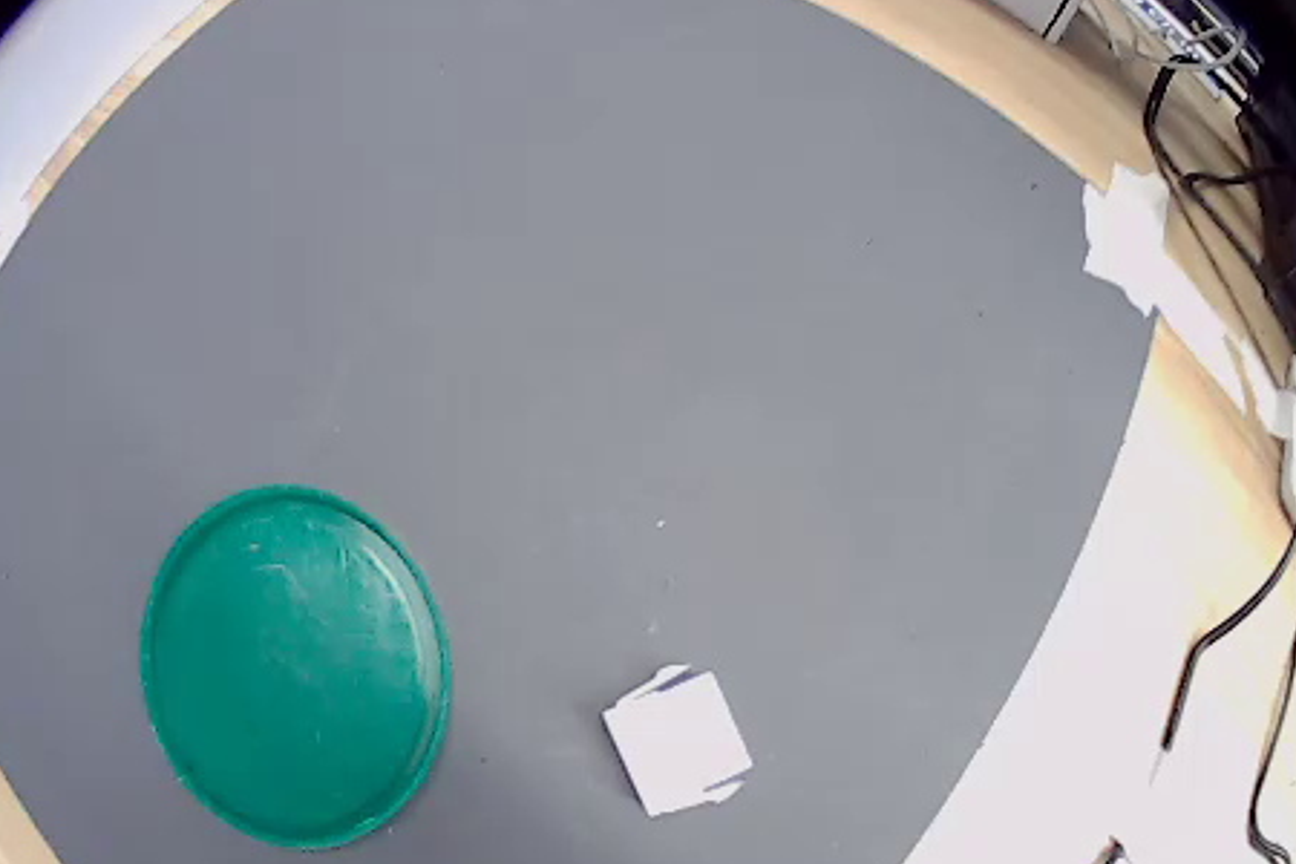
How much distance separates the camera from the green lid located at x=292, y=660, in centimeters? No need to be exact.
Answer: 17 cm
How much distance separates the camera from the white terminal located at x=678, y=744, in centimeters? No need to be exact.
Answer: 16 cm
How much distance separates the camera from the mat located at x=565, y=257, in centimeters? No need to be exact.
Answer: 19 cm
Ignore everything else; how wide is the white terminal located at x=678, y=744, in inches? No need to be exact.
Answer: 1 in
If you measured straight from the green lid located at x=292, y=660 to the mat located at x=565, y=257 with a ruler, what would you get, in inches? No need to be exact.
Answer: 5 in
